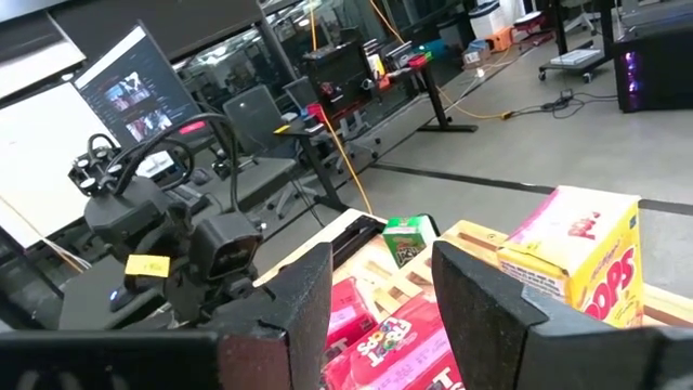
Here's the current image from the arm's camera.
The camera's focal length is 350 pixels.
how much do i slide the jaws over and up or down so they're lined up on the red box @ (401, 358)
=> Right by 12 mm; down by 75 mm
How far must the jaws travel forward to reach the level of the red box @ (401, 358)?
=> 32 mm
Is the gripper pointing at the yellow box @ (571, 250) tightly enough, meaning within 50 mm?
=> Nope
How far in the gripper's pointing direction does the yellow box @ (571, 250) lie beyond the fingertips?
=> 59 mm
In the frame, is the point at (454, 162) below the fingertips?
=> Nope
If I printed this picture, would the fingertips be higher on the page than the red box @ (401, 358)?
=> Yep
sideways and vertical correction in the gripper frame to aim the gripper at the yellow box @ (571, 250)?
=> Right by 99 mm; down by 32 mm
